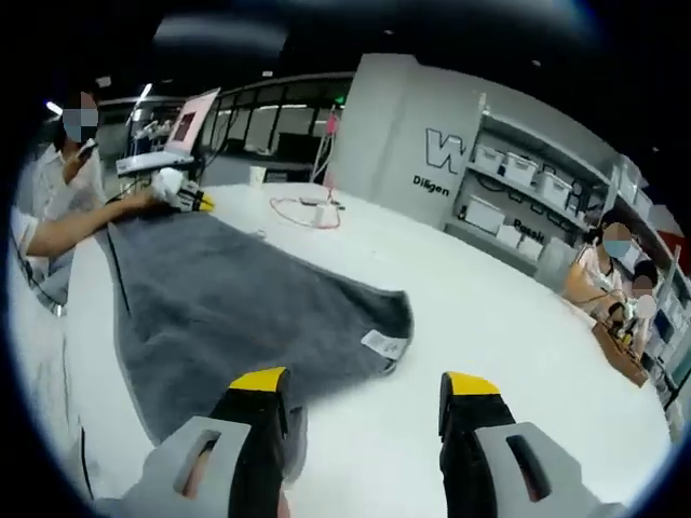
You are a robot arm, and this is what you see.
The grey towel at column 238, row 302 appears at a camera distance of twenty-five centimetres.
Measured from the camera, the small white label at column 383, row 344 sits behind the spot at pixel column 284, row 356 by five centimetres.
The z-distance from the camera to the spot at pixel column 545, row 341 is thirty-eight centimetres.
The depth of the white desk at column 507, row 324 is forty centimetres.
The spot at pixel column 338, row 167 sits two hundred seventy-one centimetres from the camera.
